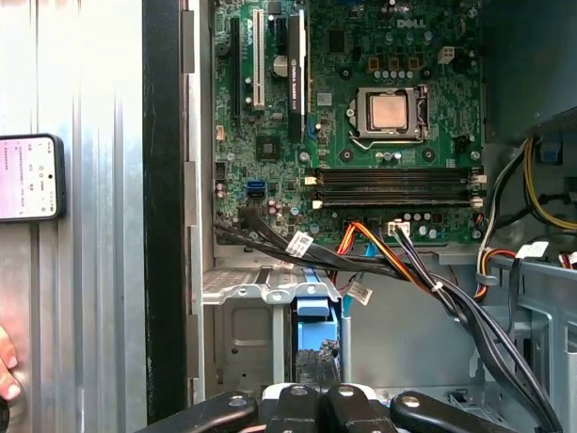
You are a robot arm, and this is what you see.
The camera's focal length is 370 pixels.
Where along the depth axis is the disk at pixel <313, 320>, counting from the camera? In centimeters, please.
Looks like 19.8 cm.
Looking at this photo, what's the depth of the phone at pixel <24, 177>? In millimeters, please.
I'd estimate 338 mm.
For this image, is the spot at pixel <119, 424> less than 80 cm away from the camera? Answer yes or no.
Yes
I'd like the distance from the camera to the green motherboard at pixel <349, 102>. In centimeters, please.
It's about 33.7 cm away.
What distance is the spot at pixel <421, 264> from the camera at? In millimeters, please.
About 285 mm from the camera.
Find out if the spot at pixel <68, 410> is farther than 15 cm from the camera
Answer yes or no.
Yes
